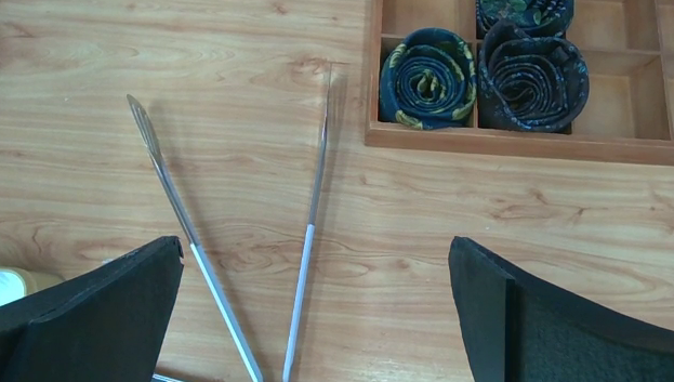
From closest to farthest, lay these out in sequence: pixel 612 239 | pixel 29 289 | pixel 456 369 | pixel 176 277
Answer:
pixel 176 277, pixel 29 289, pixel 456 369, pixel 612 239

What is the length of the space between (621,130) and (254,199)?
349 mm

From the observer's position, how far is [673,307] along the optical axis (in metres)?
0.405

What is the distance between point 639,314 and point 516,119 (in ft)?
0.679

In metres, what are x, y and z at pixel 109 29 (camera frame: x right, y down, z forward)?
(-0.226, -0.161, 0.457)

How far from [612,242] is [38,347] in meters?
0.453

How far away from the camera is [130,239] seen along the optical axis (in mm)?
410

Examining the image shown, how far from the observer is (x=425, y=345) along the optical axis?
39.4cm

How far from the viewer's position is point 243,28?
46.0 centimetres

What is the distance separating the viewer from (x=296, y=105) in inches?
17.42

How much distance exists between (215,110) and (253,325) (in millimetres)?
200

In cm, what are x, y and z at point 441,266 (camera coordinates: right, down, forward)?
(9.2, 6.6, 41.0)

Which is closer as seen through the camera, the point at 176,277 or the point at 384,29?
the point at 176,277

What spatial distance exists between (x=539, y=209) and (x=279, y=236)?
236 mm

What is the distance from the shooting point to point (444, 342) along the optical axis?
395 mm

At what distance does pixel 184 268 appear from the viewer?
1.328 ft

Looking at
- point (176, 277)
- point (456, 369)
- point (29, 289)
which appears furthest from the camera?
point (456, 369)

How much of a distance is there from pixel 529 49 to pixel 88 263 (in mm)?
426

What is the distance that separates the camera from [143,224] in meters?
0.413

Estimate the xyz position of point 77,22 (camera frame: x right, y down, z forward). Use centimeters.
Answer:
(-26.0, -16.9, 45.8)

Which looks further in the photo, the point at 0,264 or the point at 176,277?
the point at 0,264

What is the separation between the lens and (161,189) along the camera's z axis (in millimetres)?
421
